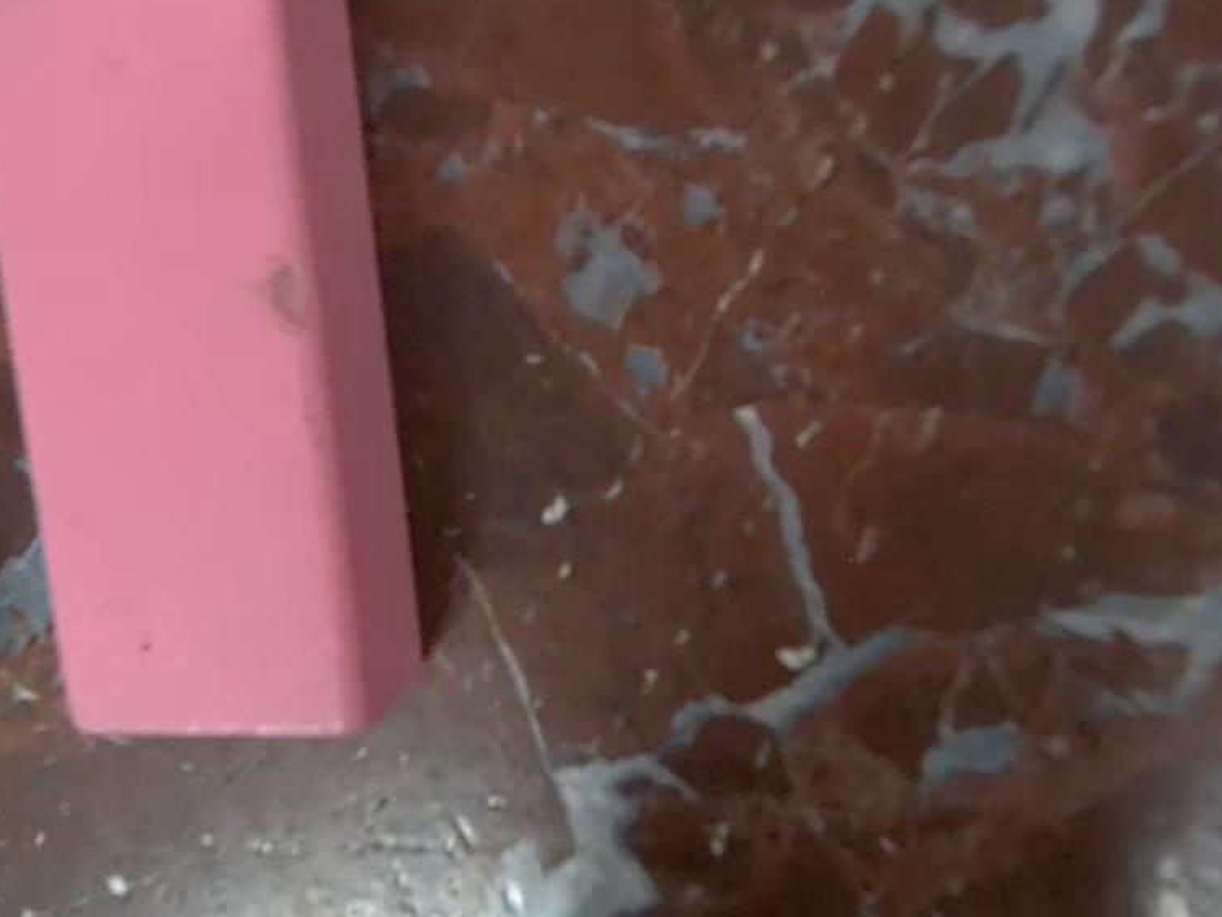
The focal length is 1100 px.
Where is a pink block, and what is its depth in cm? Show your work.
Position in the image: (160, 57)
Edges: (14, 363), (381, 312)
Size in the image = √((381 − 14)² + (363 − 312)²) = 371 px
Actual size ≈ 3.1 cm
Distance from the camera = focal length × actual size ÷ size in the image = 1100 × 3.1 ÷ 371 = 9.2 cm
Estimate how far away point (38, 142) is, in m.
0.090
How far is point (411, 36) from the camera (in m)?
0.096
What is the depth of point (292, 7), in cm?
8.6
